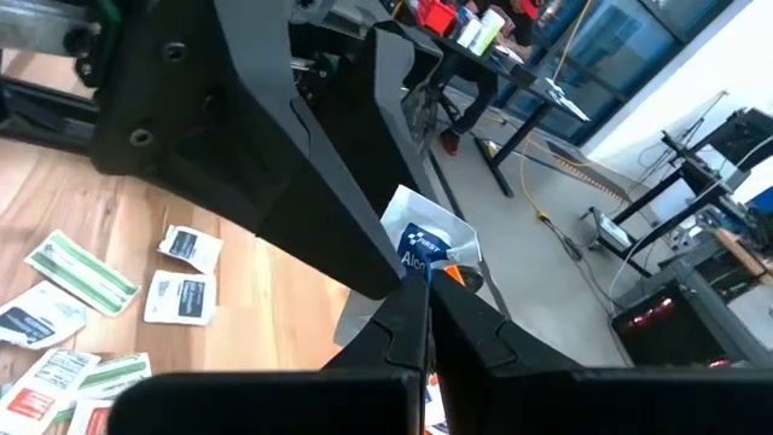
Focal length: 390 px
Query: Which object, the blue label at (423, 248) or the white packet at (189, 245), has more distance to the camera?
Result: white packet
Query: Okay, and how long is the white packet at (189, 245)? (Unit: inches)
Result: 2.2
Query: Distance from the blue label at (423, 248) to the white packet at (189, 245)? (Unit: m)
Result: 0.365
